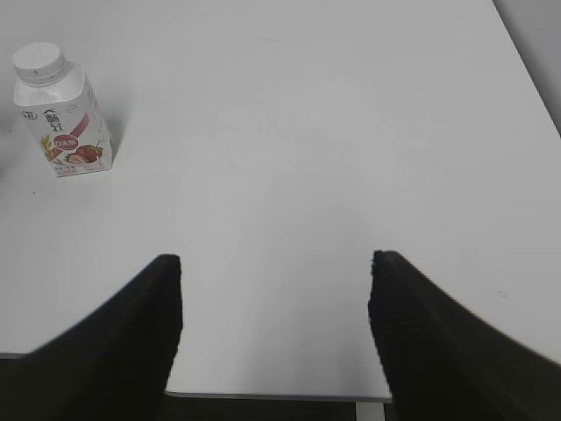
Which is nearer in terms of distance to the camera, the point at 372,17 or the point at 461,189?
the point at 461,189

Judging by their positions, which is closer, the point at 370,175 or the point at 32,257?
the point at 32,257

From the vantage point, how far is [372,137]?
480mm

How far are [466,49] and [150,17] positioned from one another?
434 mm

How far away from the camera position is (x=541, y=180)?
45.1cm

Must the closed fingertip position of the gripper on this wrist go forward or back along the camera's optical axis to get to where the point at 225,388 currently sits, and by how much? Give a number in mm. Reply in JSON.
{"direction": "forward", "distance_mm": 200}

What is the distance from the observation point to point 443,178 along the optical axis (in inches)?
17.65

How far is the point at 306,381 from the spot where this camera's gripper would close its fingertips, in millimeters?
236

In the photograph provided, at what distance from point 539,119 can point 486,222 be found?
17.7 centimetres

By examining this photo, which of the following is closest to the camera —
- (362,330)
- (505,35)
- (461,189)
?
(362,330)

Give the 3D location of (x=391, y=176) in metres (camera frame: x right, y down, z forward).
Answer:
(0.113, -0.019, 0.447)

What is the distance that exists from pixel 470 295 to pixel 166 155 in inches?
12.66

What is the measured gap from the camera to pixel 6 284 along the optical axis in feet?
1.193

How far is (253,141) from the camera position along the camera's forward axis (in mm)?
470

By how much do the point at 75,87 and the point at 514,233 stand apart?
1.366 feet

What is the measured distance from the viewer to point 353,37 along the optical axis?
23.24 inches

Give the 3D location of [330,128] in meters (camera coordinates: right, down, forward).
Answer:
(0.055, -0.075, 0.486)

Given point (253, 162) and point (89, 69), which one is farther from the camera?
point (89, 69)

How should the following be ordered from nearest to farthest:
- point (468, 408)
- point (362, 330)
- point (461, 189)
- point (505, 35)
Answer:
1. point (468, 408)
2. point (362, 330)
3. point (461, 189)
4. point (505, 35)

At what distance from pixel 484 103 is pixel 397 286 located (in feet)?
1.608

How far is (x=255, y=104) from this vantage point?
504 mm

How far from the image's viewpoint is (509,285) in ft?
1.242

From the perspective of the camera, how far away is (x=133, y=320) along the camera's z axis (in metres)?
0.084

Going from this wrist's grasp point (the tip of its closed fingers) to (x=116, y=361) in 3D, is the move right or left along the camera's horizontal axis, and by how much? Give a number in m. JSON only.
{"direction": "left", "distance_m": 0.028}

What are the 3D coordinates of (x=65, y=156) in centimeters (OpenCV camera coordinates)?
(-20.3, -3.6, 40.5)

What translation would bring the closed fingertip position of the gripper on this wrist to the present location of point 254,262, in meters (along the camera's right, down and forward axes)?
(-0.024, 0.035, 0.262)

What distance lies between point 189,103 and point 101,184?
14.1 cm
